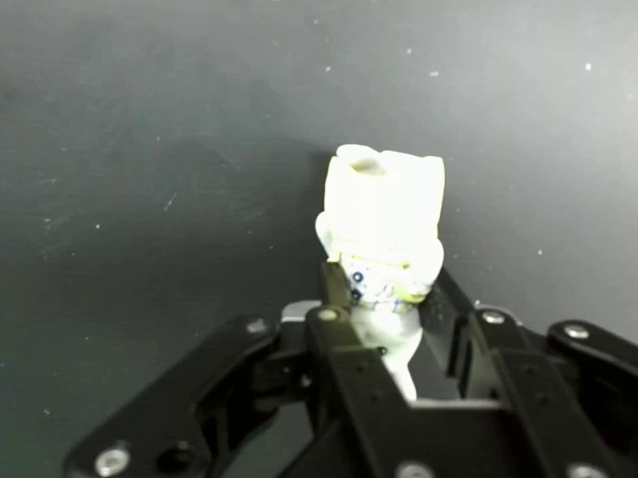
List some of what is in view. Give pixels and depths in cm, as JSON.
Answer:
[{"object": "white rabbit", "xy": [386, 222], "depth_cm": 15.6}]

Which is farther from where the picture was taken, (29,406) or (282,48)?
(29,406)

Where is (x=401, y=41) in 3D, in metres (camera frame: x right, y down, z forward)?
(0.028, -0.068, 0.170)

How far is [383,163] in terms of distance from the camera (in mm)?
158

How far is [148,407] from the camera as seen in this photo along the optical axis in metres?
0.089

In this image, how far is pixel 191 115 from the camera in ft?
0.564

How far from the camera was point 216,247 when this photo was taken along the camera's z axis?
186 millimetres

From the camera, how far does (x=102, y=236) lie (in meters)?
0.182

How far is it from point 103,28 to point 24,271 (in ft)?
0.315

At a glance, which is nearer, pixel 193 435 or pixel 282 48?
pixel 193 435

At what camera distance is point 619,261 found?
0.199 m

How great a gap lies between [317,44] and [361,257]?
7.5 cm

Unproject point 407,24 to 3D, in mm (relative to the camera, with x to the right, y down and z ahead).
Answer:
(30, -73, 169)

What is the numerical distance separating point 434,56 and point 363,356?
0.117m

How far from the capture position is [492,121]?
7.07 inches

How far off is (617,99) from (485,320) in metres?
0.109

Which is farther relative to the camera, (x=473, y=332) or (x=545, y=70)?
(x=545, y=70)

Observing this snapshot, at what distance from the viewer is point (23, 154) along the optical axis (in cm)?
17.2
